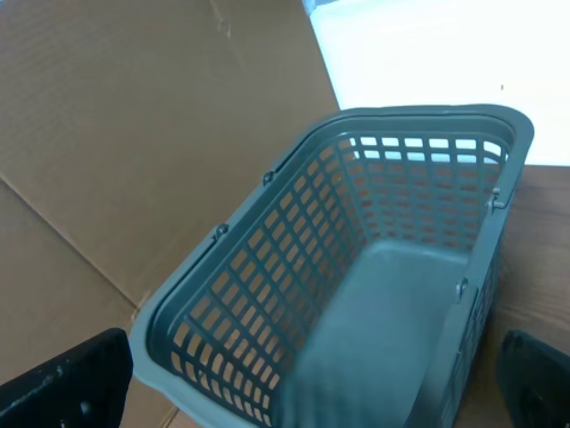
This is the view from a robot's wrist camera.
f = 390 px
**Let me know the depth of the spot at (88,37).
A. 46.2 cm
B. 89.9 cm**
A

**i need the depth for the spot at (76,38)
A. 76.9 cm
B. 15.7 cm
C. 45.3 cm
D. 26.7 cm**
C

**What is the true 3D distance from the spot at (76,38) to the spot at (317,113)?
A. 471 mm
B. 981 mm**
A

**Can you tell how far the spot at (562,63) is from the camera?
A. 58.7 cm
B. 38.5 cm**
A

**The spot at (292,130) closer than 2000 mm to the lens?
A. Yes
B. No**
A

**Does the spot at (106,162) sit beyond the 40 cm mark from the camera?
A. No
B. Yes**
B

